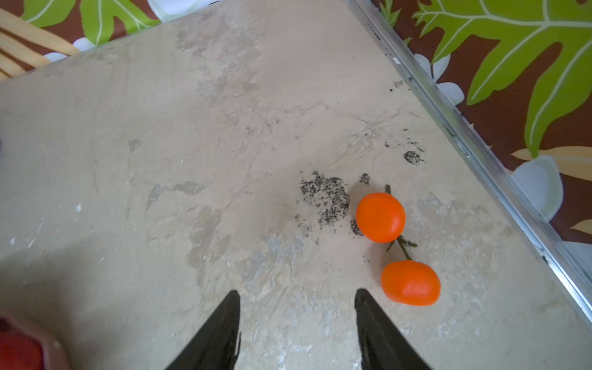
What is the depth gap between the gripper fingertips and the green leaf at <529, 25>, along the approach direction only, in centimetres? Around 18.4 cm to go.
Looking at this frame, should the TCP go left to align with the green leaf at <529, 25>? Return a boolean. False
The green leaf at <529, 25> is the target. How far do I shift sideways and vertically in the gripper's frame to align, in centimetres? It's 22.6 cm to the right and 12.8 cm up in the gripper's frame.
